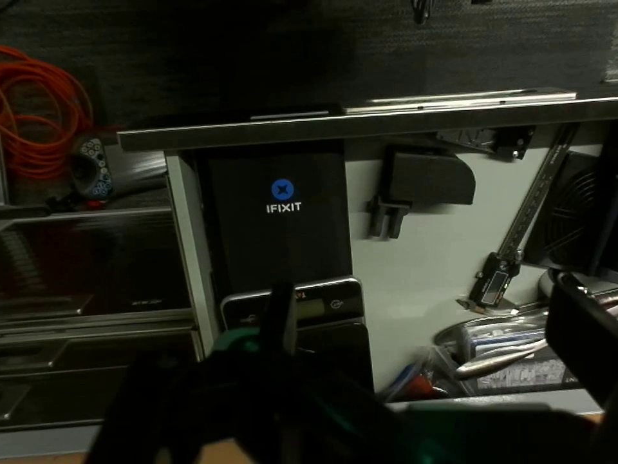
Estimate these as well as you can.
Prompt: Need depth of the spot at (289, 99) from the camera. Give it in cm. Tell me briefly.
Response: Around 123.4 cm.

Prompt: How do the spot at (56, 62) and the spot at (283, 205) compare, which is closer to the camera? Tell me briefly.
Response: Looks like the spot at (283, 205).

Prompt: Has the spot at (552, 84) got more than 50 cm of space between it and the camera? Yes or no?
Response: Yes.

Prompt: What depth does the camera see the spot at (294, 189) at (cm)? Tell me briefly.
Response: Roughly 45.3 cm from the viewpoint.

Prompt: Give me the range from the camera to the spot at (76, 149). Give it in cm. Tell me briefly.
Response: About 118.9 cm from the camera.

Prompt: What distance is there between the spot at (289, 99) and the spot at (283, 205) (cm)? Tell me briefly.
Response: They're about 83.8 cm apart.

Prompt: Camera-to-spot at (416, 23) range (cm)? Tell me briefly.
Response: It's about 115.6 cm away.

